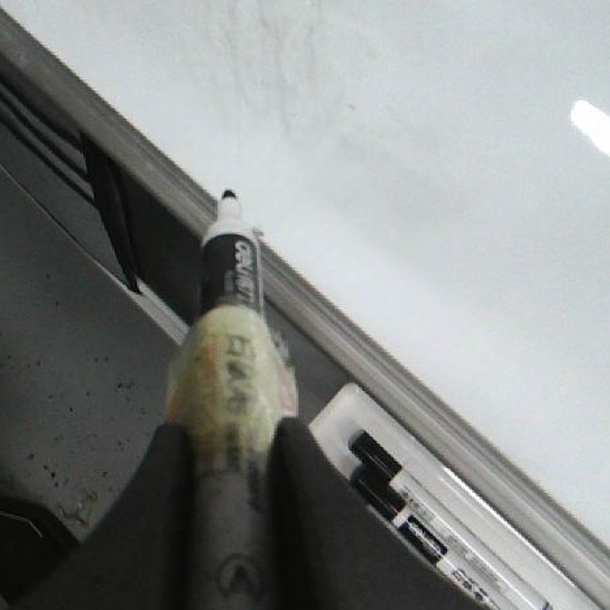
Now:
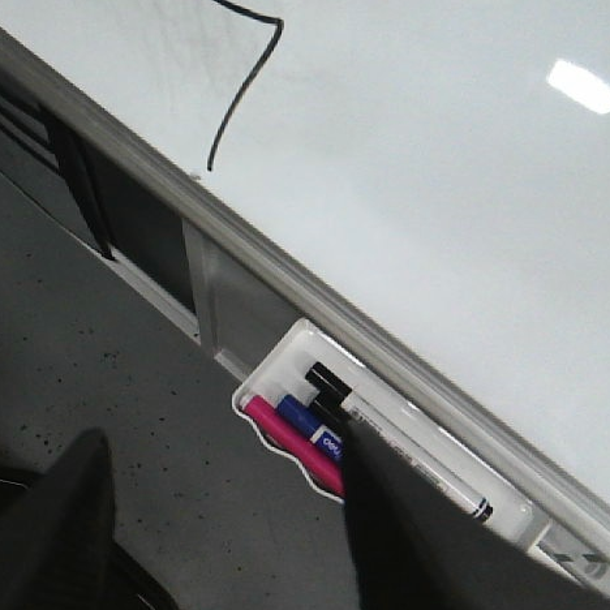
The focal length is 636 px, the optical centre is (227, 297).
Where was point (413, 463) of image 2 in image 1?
[469, 556]
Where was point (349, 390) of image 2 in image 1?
[399, 467]
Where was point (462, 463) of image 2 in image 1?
[523, 559]
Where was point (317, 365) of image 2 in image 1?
[364, 436]
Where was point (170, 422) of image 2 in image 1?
hidden
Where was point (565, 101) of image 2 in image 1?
out of view
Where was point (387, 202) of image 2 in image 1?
[487, 282]
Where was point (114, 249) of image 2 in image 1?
[140, 282]
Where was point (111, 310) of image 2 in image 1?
[128, 338]
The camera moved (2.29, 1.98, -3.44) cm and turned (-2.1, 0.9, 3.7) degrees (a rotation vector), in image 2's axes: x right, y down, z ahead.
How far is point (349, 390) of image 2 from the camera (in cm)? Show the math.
In image 1: (399, 467)
Lens distortion: small
Corrected for the turn = (399, 467) rotated by (2.1, -0.9, -3.7) degrees = (397, 431)
Shift in x = 397 - 349 = 48 px
Pixels from centre = 397 - 227 = 170 px
Depth = (focal length * move right - pixels from centre * move ahead) / shift = (636 * 2.29 - 170 * (-3.44)) / 48 = (1456.44 - (-584.8)) / 48 = 2041.24 / 48 = 42.5 cm
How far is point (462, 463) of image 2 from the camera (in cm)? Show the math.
In image 1: (523, 559)
Lens distortion: small
Corrected for the turn = (523, 559) rotated by (2.1, -0.9, -3.7) degrees = (522, 512)
Shift in x = 522 - 462 = 60 px
Pixels from centre = 522 - 227 = 295 px
Depth = (focal length * move right - pixels from centre * move ahead) / shift = (636 * 2.29 - 295 * (-3.44)) / 60 = (1456.44 - (-1014.8)) / 60 = 2471.24 / 60 = 41.2 cm
